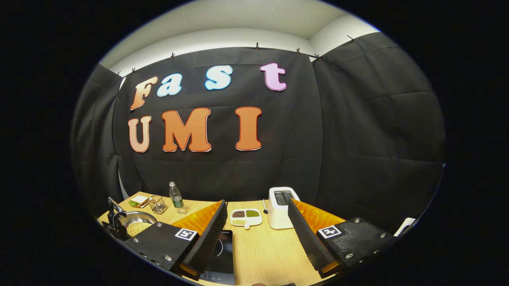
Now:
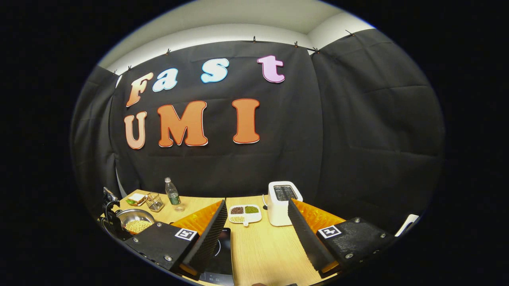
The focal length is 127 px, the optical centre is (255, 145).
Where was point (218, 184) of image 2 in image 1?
[220, 189]
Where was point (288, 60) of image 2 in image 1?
[290, 68]
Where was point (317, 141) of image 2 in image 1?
[316, 148]
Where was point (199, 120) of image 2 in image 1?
[203, 127]
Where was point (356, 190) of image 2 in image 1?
[354, 196]
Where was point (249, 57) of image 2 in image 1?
[252, 64]
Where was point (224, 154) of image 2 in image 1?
[227, 160]
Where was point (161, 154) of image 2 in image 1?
[165, 158]
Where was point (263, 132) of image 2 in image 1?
[264, 140]
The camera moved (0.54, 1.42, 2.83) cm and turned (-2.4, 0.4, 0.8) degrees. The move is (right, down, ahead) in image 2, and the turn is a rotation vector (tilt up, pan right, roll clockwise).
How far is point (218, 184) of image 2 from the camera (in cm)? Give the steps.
In image 1: (220, 189)
Lens distortion: too large to triangulate
Depth ≈ 74.5 cm
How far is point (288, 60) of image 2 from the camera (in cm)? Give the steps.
In image 1: (290, 68)
Lens distortion: too large to triangulate
Depth ≈ 72.9 cm
